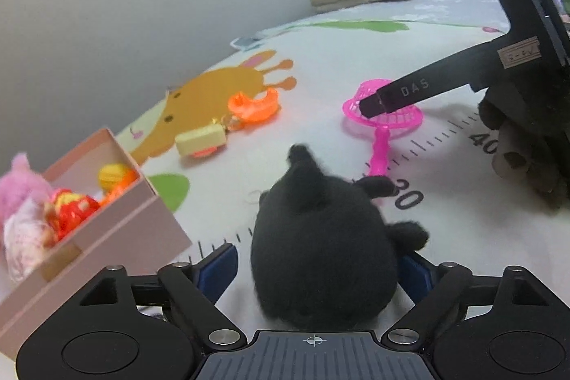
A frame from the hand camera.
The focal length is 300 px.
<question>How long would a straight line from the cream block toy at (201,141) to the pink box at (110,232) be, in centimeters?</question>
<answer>Approximately 15.5 centimetres.</answer>
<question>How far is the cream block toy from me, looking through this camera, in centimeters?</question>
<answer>Approximately 29.9 centimetres.</answer>
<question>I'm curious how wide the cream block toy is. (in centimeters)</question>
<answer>Approximately 3.2 centimetres.</answer>
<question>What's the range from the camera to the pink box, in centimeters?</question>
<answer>Approximately 16.3 centimetres.</answer>
